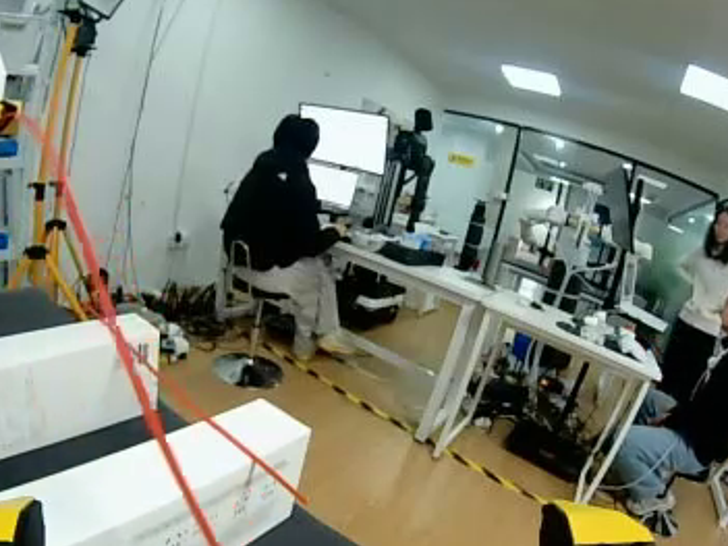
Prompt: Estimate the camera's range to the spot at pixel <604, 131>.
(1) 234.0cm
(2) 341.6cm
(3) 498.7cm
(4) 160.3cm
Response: 3

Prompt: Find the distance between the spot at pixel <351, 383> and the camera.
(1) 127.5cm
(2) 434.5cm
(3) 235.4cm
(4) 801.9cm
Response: 3

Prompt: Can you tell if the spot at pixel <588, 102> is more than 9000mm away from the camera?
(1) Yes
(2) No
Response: 2

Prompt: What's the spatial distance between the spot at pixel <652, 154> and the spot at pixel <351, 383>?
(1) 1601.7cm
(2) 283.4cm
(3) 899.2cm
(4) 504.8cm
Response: 4

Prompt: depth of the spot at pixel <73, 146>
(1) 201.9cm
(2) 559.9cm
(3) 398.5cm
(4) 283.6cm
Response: 1

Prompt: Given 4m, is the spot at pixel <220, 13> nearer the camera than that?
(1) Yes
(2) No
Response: 1

